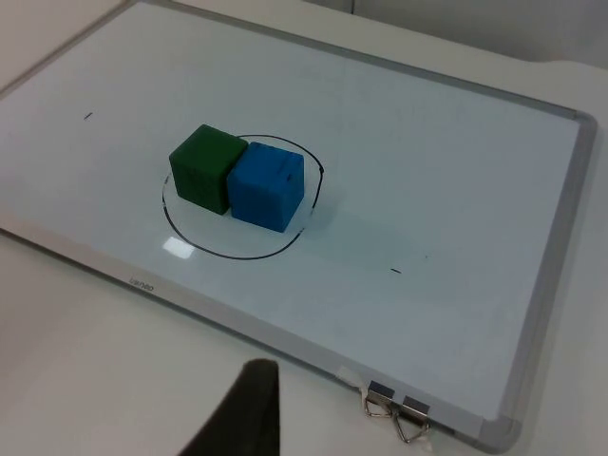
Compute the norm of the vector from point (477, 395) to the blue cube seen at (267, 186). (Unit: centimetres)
22.0 cm

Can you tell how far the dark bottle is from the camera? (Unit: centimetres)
no dark bottle in this image

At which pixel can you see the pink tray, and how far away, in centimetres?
can't see any pink tray

